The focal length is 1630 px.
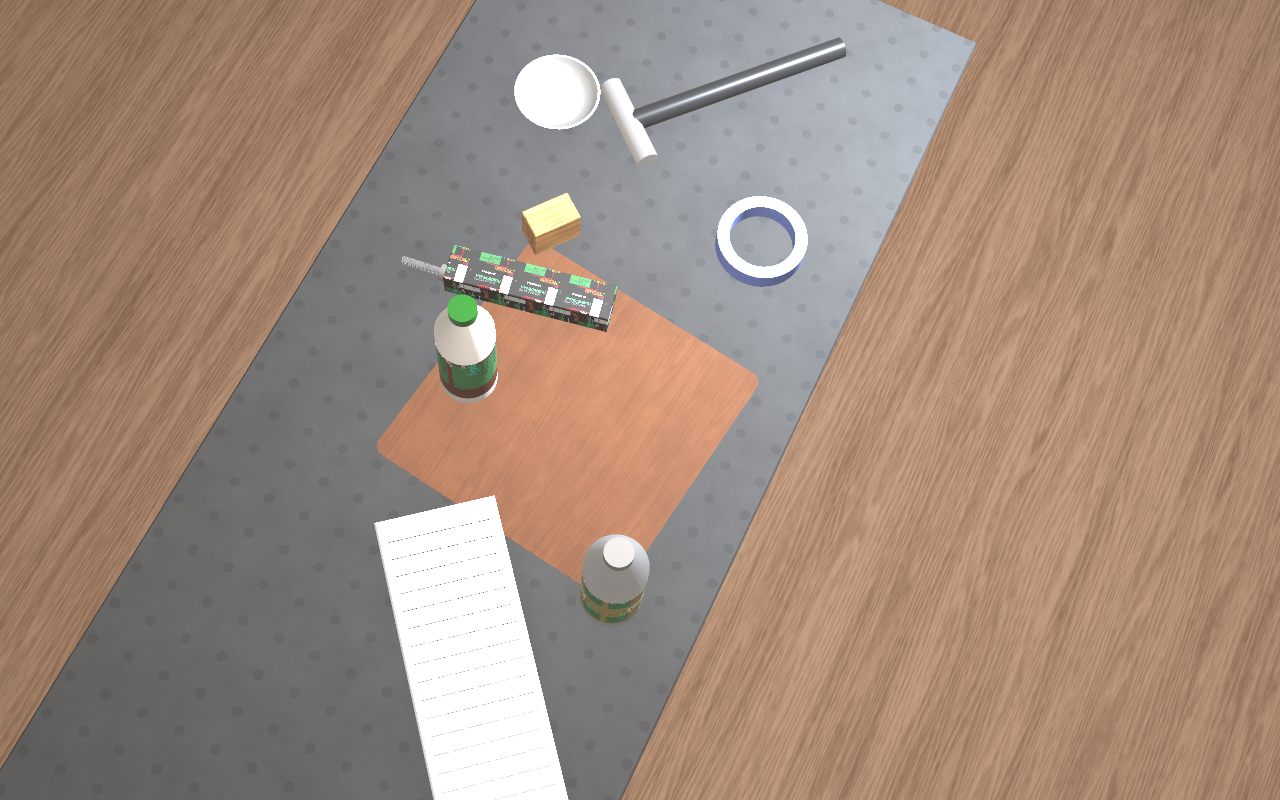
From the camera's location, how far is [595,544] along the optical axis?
5.280 feet

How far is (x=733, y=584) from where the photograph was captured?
2574 mm

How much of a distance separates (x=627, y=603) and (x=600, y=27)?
0.740 m

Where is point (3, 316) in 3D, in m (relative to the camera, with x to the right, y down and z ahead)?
(-1.037, -0.136, 2.655)

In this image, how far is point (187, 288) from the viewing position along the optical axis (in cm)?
269.3

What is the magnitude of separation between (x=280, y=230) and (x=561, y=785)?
4.582 feet

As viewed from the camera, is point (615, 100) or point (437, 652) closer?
point (437, 652)

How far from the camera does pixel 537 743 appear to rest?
1646 mm

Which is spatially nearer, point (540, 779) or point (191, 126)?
point (540, 779)

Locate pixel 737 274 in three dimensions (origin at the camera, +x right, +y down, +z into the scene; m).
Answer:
(0.111, -0.143, 1.851)

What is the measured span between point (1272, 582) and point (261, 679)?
5.599 feet

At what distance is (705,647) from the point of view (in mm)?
2535

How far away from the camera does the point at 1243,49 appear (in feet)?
9.821

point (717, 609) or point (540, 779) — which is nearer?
point (540, 779)

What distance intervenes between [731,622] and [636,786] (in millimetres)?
294

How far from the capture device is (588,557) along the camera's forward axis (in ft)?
5.259

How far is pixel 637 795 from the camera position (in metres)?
2.449
